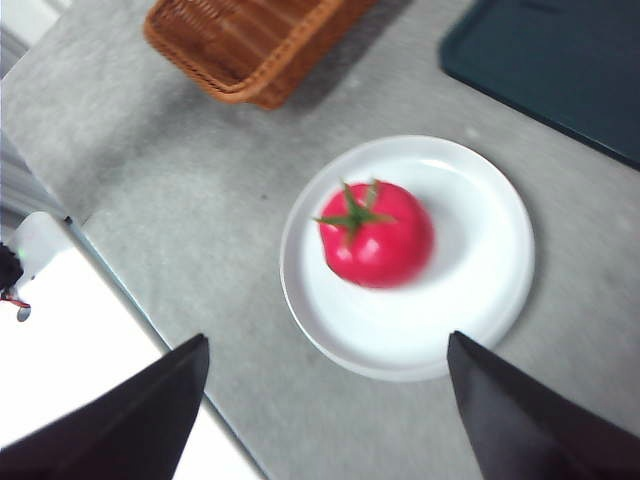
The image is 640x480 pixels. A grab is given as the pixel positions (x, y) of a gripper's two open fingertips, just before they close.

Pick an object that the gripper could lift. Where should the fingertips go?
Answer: [[325, 273], [428, 200]]

